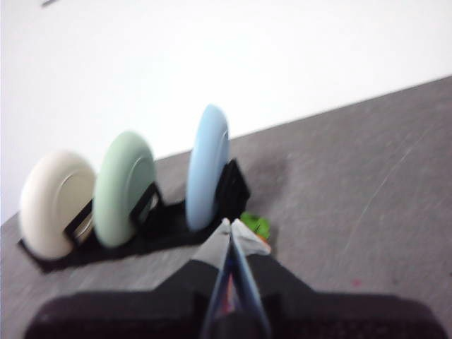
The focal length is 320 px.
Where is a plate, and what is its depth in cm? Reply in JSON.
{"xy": [209, 157], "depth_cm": 40.0}
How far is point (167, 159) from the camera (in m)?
0.887
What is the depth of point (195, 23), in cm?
73.1
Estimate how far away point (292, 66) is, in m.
0.738
